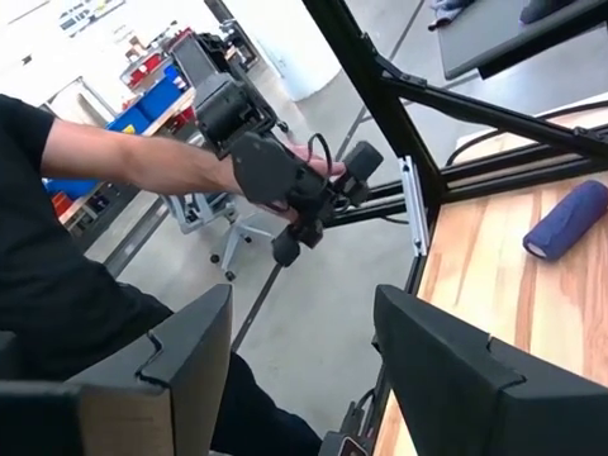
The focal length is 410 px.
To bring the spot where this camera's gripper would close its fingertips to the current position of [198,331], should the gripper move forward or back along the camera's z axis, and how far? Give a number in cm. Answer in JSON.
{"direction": "back", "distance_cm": 3.6}

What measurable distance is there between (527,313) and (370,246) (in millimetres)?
1829

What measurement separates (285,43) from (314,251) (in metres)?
3.08

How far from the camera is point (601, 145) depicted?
20.83 inches

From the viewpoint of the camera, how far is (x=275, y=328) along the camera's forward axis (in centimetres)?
224.0

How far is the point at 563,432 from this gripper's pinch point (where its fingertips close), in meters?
0.07

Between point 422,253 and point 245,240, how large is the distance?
2.64 metres

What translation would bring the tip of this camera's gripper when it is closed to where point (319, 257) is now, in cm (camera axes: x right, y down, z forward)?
(8.7, 16.0, 237.5)

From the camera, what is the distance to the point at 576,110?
65.4 centimetres

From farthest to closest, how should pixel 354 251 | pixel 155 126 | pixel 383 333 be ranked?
pixel 155 126
pixel 354 251
pixel 383 333

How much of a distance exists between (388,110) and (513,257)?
10.14 inches

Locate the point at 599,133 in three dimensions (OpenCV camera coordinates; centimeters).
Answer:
(36.1, -11.6, 53.7)

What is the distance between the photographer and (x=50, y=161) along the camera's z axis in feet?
1.90

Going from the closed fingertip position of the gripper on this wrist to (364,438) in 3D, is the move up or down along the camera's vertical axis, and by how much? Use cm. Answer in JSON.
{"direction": "down", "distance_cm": 21.4}

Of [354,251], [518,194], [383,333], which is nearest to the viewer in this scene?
[383,333]

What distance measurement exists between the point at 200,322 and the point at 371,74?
553 millimetres

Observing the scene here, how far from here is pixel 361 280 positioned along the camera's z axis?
2.13 metres

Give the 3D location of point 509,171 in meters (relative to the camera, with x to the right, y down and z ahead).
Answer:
(0.304, -0.084, 0.639)

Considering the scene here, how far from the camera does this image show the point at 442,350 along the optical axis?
7.4cm

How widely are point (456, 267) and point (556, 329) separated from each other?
15.4 cm

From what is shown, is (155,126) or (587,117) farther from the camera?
(155,126)

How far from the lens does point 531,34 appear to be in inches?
31.28

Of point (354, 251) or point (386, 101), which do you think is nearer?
point (386, 101)

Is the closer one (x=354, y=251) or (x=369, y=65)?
(x=369, y=65)

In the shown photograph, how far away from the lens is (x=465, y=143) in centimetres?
75.3

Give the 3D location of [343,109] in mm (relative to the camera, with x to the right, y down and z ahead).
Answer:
(376, -1155, 4051)

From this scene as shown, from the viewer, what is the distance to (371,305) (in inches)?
76.95
